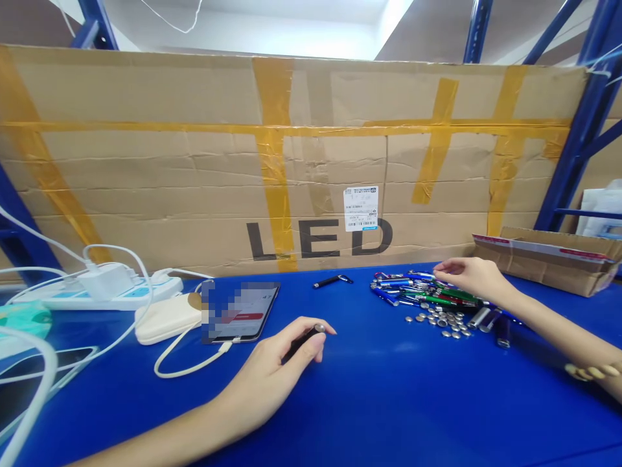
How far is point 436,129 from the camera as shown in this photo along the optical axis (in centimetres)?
38.8

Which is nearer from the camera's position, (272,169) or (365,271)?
(272,169)

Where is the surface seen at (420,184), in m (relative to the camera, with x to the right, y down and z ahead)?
(0.238, -0.140, 0.426)

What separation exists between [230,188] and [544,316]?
0.526 m

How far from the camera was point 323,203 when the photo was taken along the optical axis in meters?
0.440

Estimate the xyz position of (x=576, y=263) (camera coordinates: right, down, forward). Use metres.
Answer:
(0.458, 0.070, 0.314)

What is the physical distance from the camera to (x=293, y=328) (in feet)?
0.676

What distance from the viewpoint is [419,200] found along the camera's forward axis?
1.450 feet

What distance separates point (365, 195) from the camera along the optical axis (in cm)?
43.4

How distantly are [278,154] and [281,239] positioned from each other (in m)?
0.232

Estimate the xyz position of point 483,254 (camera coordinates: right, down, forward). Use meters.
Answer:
(0.411, 0.065, 0.451)

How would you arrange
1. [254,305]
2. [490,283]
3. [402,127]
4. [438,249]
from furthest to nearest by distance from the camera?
1. [438,249]
2. [402,127]
3. [254,305]
4. [490,283]

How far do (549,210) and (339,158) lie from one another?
56.5cm

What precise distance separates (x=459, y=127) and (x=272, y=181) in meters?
0.405

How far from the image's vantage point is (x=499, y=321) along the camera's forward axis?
0.875 ft

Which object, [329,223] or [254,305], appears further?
[329,223]

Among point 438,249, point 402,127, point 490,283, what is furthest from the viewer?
point 438,249

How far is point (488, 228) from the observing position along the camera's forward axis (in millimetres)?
494

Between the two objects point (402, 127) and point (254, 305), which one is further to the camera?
point (402, 127)

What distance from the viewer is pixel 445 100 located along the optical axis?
384 mm

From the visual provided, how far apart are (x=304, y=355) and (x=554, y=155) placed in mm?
731

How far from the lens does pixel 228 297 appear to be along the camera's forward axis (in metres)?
0.382

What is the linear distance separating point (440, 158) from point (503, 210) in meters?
0.266
